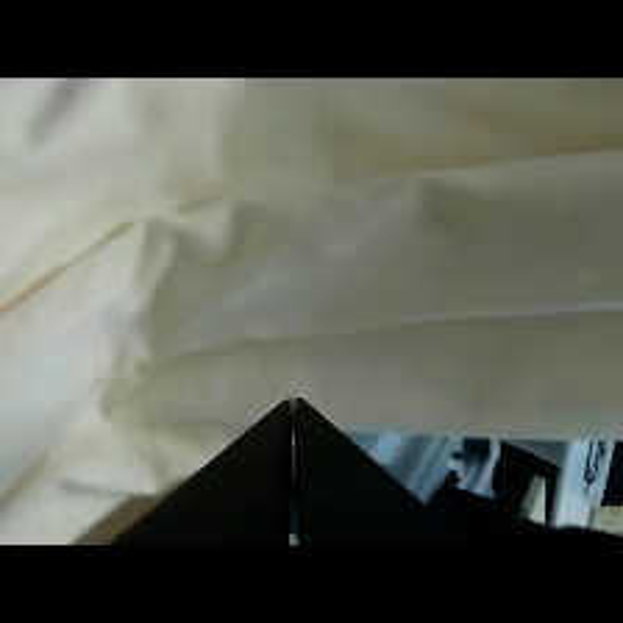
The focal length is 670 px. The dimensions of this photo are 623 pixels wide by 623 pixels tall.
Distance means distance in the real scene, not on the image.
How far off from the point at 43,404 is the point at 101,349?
0.098 feet

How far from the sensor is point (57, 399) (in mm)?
242

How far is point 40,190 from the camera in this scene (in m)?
0.215

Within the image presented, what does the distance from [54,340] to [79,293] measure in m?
0.019

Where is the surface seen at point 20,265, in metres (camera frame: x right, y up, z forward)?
(-0.088, 0.018, 0.218)

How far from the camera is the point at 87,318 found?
24.4cm

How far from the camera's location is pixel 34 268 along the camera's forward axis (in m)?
0.223

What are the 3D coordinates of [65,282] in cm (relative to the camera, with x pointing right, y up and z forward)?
(-7.9, 1.4, 23.4)

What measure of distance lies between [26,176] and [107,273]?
50 mm

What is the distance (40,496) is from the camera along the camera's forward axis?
0.805ft

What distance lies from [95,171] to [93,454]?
0.109 meters

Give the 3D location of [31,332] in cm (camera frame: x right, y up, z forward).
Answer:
(-8.8, -0.4, 22.6)

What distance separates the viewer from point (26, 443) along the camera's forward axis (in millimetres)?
236

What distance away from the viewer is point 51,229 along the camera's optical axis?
8.84 inches

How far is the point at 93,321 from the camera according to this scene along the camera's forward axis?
247 mm

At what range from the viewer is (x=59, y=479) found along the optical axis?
25.2 centimetres

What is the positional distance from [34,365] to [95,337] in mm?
26

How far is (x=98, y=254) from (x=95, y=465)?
3.29 inches
